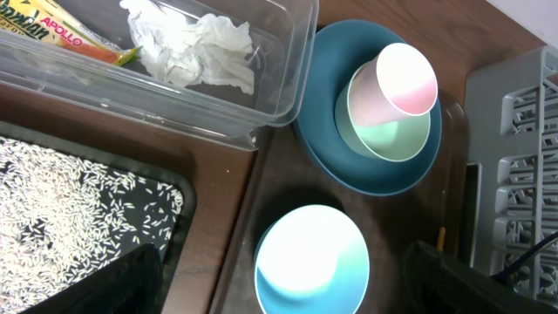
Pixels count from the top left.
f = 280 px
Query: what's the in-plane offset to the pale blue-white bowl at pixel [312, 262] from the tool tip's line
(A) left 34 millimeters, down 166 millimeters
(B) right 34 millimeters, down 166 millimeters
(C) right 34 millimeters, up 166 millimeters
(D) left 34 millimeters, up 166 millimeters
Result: B
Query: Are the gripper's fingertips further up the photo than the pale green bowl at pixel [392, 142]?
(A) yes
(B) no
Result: B
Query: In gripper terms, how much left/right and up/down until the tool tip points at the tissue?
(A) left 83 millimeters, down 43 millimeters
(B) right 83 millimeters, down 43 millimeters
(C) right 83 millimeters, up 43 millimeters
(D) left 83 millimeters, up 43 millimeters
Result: D
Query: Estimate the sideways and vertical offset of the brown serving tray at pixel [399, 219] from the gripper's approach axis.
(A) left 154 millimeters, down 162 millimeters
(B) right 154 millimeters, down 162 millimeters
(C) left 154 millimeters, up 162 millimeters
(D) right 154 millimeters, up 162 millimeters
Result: B
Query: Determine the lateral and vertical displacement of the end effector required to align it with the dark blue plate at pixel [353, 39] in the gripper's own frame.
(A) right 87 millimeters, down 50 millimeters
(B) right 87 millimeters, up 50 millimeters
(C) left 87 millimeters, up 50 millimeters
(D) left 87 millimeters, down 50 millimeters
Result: B
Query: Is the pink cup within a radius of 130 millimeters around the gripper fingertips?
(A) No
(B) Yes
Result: A
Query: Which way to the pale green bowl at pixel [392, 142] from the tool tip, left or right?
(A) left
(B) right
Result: B
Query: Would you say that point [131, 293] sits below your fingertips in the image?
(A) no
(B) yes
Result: B
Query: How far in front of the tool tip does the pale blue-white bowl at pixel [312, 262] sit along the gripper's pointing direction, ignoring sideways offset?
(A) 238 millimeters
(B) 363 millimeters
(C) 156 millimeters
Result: C
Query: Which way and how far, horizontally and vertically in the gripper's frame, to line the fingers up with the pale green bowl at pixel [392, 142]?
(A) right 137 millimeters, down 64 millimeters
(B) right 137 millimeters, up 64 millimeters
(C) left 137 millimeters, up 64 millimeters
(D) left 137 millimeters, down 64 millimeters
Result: A
